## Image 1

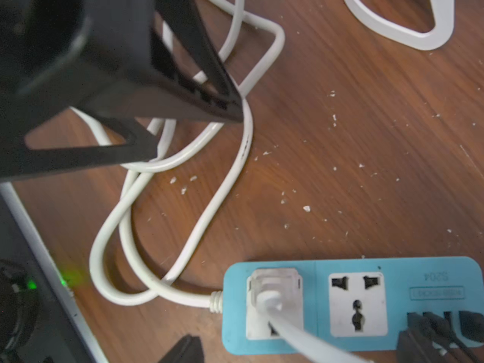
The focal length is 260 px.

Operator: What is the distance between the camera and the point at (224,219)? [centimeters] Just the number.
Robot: 19.8
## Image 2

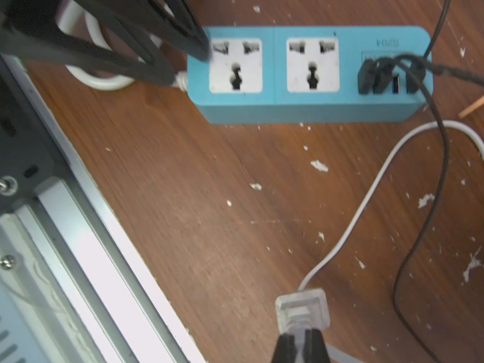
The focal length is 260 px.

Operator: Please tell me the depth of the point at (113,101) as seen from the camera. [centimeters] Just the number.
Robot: 21.7
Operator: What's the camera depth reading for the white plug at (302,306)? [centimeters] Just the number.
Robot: 10.2
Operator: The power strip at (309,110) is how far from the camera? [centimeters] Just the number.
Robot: 16.7
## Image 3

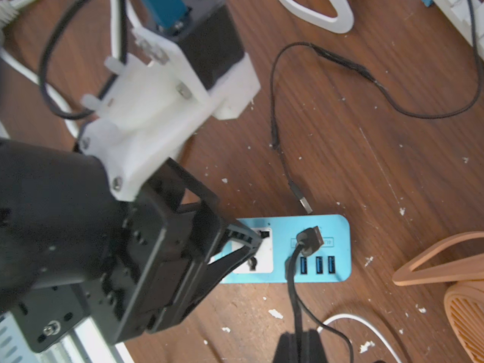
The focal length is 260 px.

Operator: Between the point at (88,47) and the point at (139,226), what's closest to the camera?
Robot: point at (139,226)
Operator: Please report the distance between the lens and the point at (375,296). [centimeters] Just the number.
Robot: 19.9
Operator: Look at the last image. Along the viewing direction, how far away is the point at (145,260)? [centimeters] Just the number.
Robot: 11.8
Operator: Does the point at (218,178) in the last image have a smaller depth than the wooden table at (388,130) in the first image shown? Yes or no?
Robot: no
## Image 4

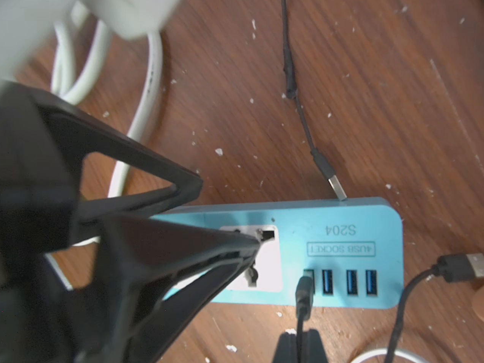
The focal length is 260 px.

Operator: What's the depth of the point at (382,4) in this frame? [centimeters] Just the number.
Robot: 13.5
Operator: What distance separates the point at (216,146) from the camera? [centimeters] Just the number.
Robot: 17.6
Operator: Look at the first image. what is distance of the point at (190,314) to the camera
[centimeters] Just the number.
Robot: 18.4
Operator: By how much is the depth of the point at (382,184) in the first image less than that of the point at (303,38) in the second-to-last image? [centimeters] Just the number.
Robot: 6.3
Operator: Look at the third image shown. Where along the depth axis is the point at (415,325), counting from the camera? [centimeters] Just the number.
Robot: 18.7
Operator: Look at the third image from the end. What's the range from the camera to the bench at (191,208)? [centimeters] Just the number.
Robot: 19.6
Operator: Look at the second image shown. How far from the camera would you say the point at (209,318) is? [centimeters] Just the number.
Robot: 18.3
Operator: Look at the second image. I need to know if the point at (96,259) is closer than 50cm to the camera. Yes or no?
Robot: yes
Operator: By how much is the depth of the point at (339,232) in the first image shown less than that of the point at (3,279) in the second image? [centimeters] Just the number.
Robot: 3.4
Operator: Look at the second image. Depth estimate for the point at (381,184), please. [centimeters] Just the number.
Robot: 17.4
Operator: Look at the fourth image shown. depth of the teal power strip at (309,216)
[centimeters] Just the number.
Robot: 12.0
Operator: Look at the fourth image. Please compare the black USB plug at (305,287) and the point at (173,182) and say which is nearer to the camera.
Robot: black USB plug at (305,287)
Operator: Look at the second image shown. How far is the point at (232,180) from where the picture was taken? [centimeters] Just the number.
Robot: 19.3
